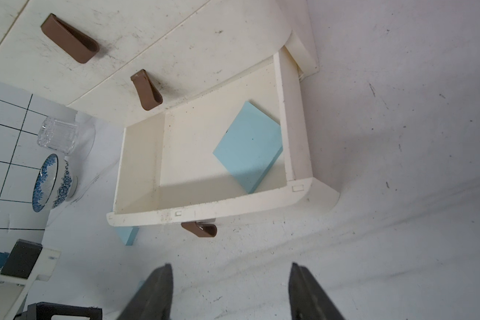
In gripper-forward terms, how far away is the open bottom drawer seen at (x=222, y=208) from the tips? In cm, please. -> 10.4 cm
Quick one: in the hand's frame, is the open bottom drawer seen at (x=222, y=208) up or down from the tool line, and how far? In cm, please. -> 5.8 cm down
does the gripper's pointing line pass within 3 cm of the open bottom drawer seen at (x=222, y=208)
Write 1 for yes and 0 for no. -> 0
